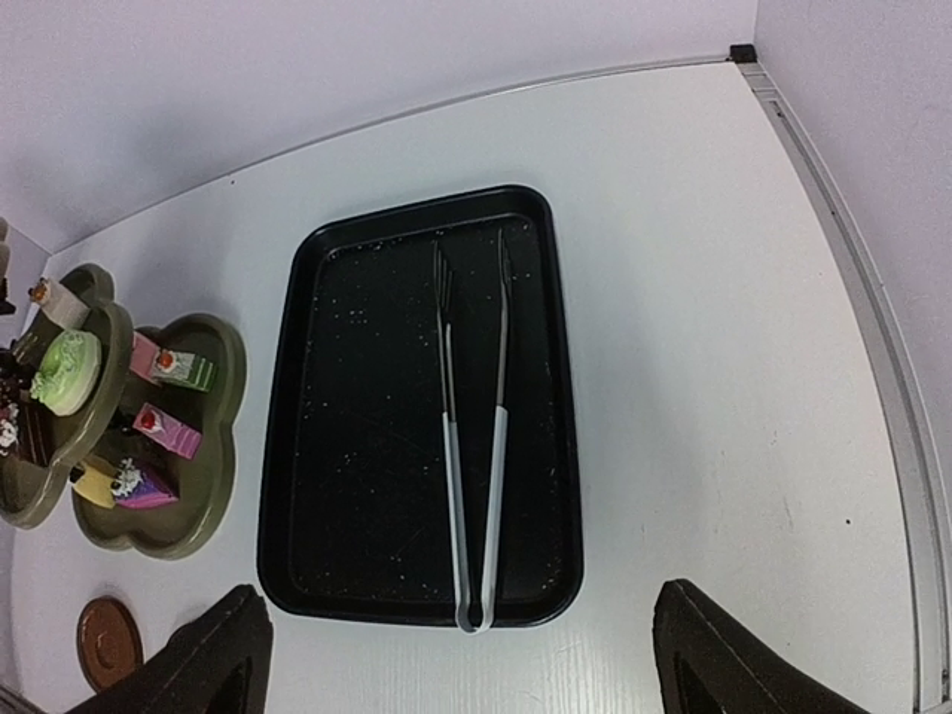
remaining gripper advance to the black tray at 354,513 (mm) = 219
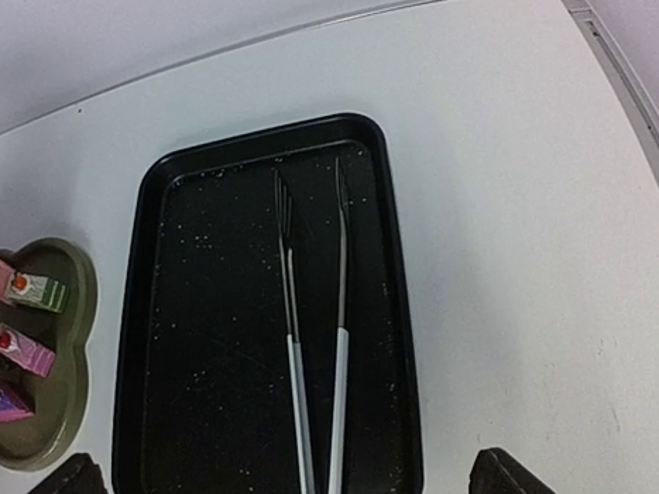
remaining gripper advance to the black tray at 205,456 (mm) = 179
